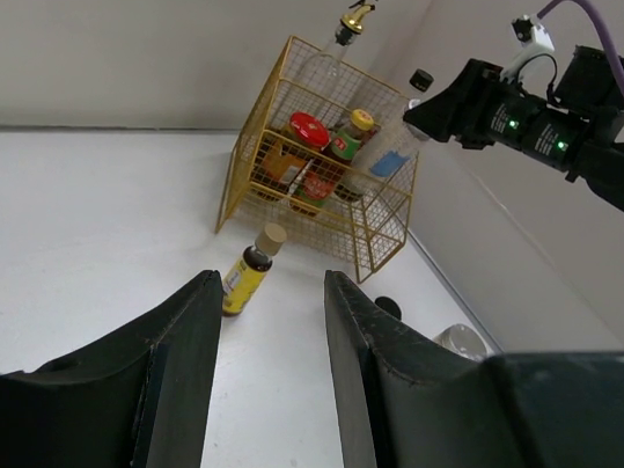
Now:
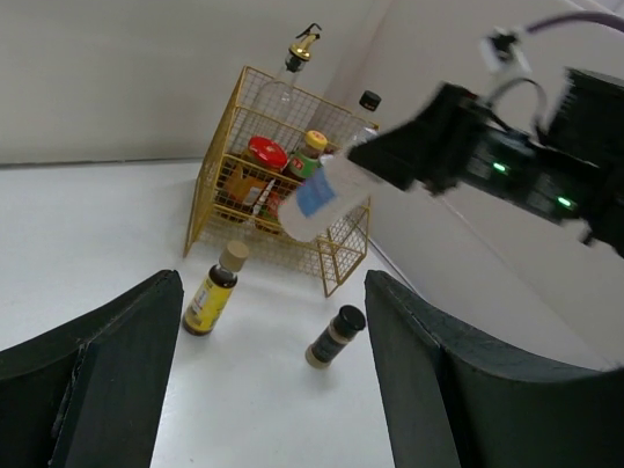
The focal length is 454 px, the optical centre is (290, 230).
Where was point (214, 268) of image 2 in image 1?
[249, 249]
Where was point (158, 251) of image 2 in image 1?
[190, 226]
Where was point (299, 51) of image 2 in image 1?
[351, 23]
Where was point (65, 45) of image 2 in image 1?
[105, 5]
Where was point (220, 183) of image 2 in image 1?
[258, 159]
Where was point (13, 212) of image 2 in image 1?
[46, 178]
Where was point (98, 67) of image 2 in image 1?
[139, 30]
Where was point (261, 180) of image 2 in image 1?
[300, 158]
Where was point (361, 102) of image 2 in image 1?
[412, 81]
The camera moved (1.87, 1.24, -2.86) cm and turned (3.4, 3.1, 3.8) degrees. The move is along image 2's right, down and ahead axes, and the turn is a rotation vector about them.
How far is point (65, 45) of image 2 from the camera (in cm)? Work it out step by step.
In image 1: (105, 5)
Lens distortion: small
Corrected for the turn = (105, 5) rotated by (-3.4, -3.1, -3.8) degrees = (67, 46)
Parallax in x = 67 − 65 = 2 px, too small to triangulate
Estimated depth ≈ 60.0 cm
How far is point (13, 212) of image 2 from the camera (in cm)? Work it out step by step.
In image 1: (46, 178)
Lens distortion: small
Corrected for the turn = (46, 178) rotated by (-3.4, -3.1, -3.8) degrees = (12, 221)
Parallax in y = 221 − 212 = 9 px, too small to triangulate
Estimated depth ≈ 59.8 cm
